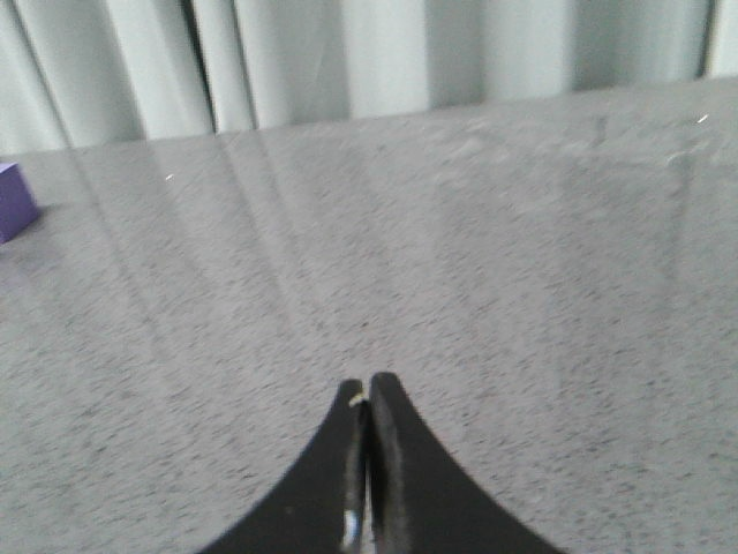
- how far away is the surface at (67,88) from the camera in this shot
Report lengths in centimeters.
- about 75.2 centimeters
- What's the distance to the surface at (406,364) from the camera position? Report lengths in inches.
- about 12.8 inches
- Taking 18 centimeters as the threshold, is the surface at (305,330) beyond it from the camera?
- yes
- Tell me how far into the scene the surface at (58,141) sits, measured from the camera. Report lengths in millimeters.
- about 804 millimeters
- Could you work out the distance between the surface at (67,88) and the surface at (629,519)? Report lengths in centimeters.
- about 79.4 centimeters
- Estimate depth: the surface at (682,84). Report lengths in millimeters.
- about 632 millimeters
